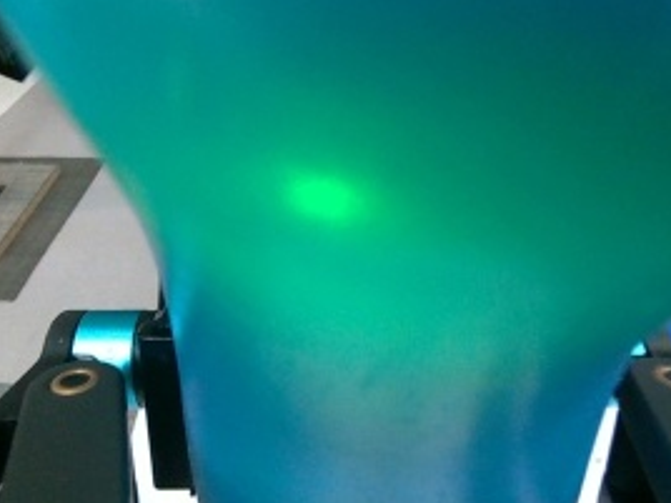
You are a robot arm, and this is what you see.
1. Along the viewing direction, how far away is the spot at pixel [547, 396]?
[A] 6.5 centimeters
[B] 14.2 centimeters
[A] 6.5 centimeters
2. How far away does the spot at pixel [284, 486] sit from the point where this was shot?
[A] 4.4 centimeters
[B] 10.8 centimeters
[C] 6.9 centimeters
[C] 6.9 centimeters
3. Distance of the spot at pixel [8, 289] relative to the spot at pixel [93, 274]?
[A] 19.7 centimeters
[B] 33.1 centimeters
[A] 19.7 centimeters
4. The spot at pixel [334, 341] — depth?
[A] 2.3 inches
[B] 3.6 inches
[A] 2.3 inches
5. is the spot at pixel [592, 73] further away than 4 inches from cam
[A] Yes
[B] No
[B] No
